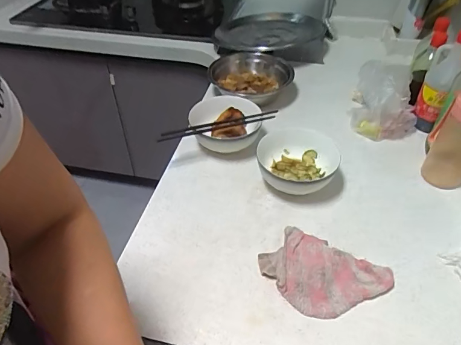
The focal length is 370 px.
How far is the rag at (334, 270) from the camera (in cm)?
56.5
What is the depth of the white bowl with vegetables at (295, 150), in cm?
70.2
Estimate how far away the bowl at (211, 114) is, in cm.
78.4
